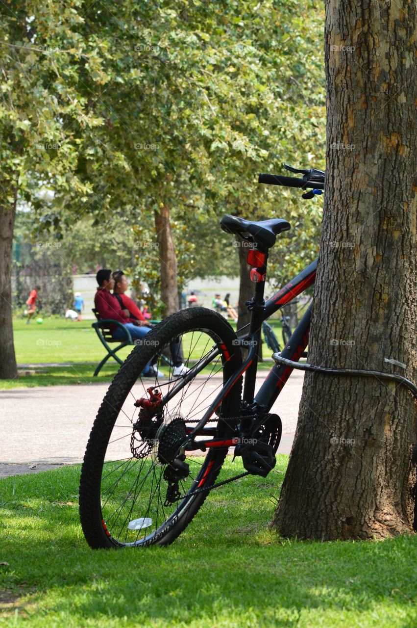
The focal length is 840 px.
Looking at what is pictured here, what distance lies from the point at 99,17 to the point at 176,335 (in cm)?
1176

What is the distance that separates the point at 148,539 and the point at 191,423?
553 mm

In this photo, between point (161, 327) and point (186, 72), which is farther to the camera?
point (186, 72)

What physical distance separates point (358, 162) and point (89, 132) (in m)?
9.07

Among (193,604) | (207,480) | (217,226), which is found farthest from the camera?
(217,226)

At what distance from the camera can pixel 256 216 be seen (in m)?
17.8

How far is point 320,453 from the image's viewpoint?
387 centimetres

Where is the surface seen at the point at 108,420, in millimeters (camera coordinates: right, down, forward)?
(-399, 423, 3352)

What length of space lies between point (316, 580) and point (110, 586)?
0.75 meters

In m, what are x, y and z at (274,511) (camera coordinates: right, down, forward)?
(0.32, 0.96, 4.12)

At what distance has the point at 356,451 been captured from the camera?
3789 mm

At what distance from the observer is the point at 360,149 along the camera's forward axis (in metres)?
3.87

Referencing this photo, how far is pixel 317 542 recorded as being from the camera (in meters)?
3.71

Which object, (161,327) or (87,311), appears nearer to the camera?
(161,327)

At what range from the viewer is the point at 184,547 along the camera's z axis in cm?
380

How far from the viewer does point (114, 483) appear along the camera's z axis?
13.4ft

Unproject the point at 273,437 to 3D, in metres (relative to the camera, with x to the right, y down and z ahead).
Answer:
(0.32, 0.60, 4.11)

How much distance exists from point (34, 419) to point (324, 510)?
5693mm

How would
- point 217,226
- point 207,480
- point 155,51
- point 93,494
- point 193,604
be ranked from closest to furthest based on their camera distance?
point 193,604
point 93,494
point 207,480
point 155,51
point 217,226

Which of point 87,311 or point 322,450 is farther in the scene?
point 87,311

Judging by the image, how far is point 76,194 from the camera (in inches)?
571

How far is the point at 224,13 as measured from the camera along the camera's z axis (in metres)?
15.2

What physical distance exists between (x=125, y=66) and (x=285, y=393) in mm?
5337
